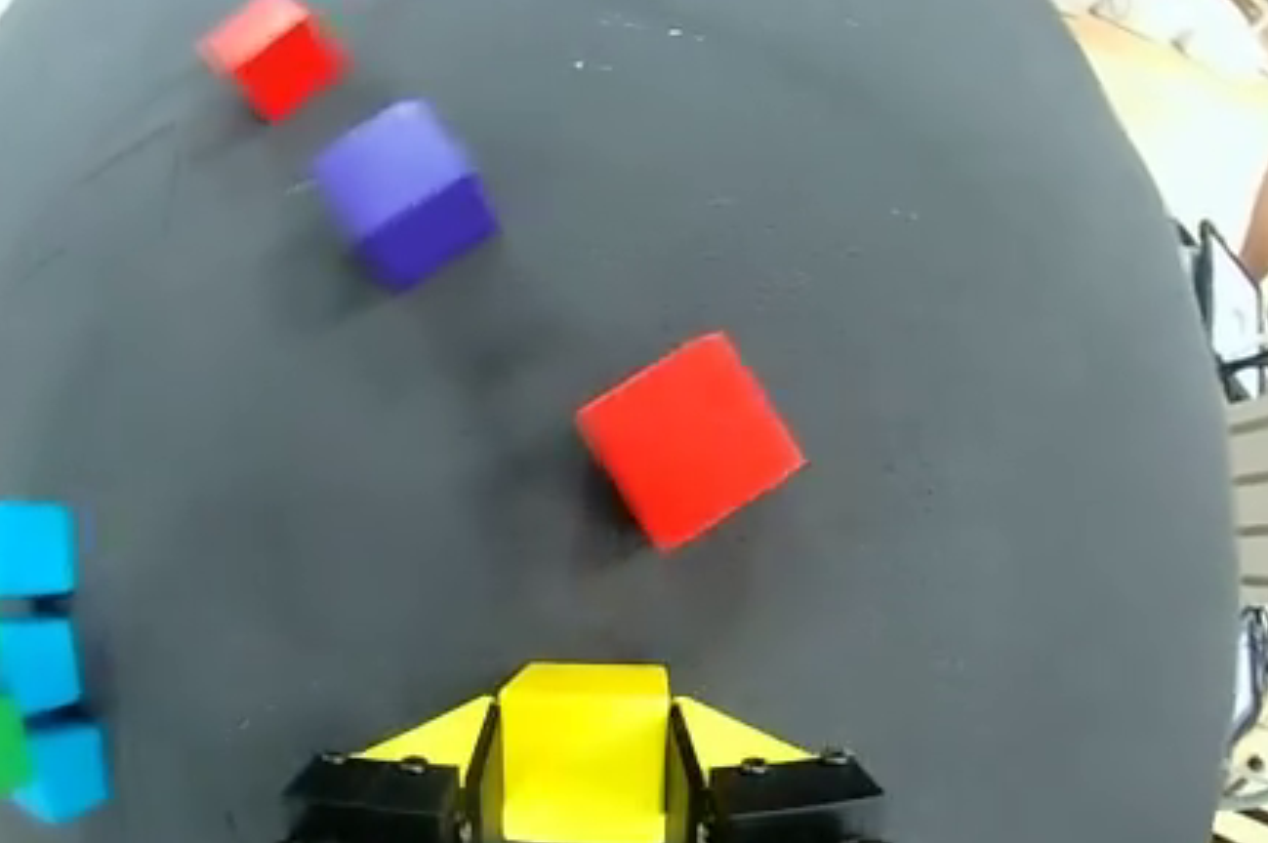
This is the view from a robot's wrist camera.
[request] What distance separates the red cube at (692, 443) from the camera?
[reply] 107 millimeters
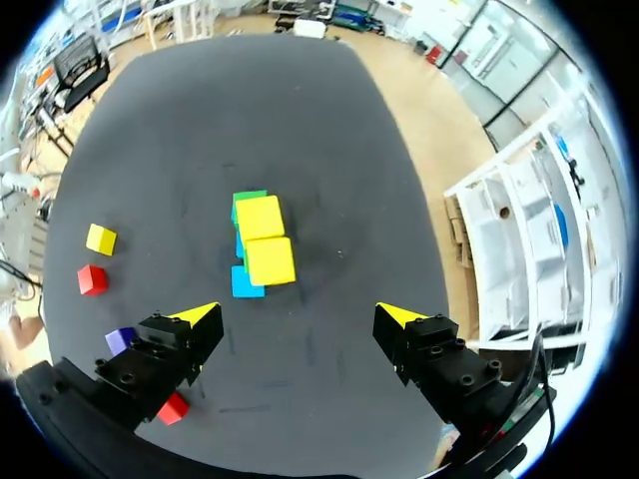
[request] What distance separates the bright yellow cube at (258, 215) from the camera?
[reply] 148 millimeters
